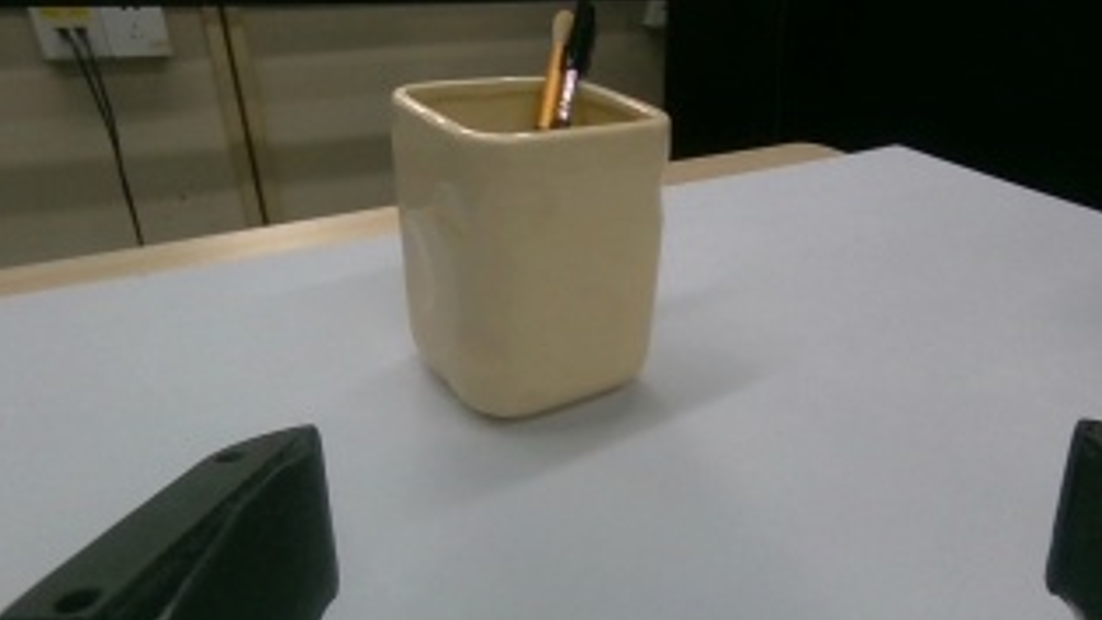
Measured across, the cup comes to 9 cm.
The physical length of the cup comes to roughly 14 cm.
